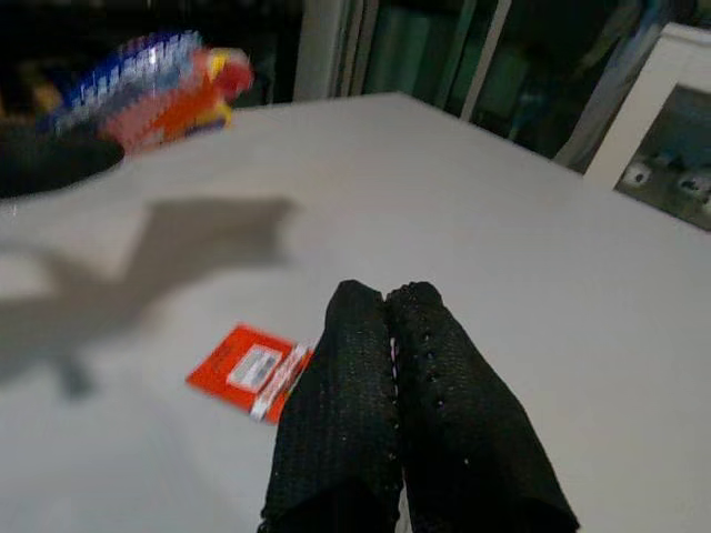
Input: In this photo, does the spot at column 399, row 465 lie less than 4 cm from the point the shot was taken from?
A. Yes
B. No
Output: B. No
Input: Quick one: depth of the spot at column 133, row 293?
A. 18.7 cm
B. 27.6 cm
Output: B. 27.6 cm
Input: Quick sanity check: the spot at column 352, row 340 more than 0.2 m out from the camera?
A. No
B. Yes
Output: A. No
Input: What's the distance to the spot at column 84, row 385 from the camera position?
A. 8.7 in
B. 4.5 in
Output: A. 8.7 in
